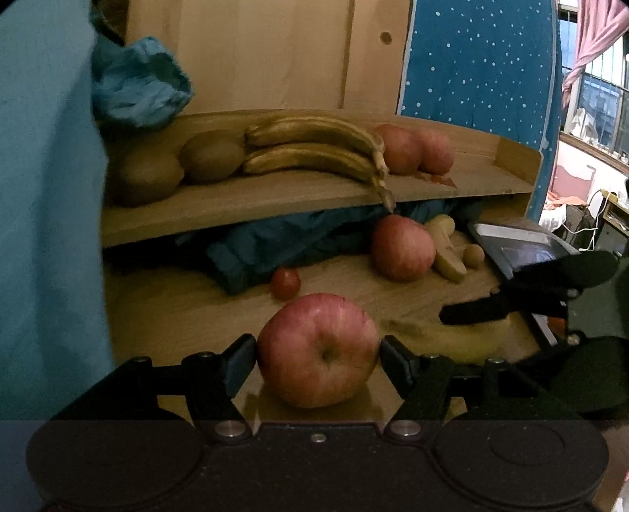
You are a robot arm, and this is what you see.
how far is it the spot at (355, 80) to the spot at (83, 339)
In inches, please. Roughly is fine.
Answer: 15 inches
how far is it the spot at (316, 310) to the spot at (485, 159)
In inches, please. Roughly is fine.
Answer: 22 inches
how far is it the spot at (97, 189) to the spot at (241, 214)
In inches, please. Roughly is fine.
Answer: 5 inches
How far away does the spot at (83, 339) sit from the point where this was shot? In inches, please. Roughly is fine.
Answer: 4 inches
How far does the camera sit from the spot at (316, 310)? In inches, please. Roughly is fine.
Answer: 6 inches
